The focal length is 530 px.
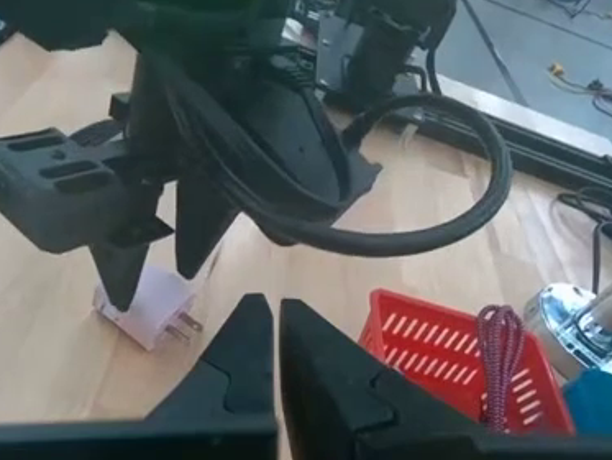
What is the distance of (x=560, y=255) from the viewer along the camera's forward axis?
0.55 meters

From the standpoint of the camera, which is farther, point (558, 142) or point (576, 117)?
point (576, 117)

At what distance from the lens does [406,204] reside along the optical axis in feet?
1.66

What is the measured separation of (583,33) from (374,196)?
5.09m

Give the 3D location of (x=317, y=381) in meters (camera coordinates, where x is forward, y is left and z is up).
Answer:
(0.077, -0.001, -0.022)

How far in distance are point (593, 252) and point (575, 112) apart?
128.99 inches

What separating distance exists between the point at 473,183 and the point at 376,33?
0.18 meters

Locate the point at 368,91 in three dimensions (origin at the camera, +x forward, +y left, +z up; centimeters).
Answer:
(59.0, -6.4, 14.9)

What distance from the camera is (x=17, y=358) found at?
0.841 ft

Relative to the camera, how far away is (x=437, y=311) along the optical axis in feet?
1.07

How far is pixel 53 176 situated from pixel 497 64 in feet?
12.49

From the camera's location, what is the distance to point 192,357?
30.1 centimetres

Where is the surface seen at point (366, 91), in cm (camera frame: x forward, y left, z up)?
(59.0, -6.2, 14.9)

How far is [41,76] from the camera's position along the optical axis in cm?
43.3

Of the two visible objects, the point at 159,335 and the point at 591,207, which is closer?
the point at 159,335

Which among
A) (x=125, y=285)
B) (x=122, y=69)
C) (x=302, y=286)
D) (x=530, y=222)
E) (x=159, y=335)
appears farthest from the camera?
(x=530, y=222)

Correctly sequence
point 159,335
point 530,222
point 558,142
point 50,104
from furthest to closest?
point 558,142
point 530,222
point 50,104
point 159,335

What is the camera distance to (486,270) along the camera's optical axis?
0.48 m

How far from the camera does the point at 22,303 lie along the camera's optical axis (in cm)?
27.9

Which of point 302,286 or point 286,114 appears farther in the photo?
point 302,286

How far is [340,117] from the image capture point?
1.896 feet

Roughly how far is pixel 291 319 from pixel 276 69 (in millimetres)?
136

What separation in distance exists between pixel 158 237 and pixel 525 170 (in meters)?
0.54
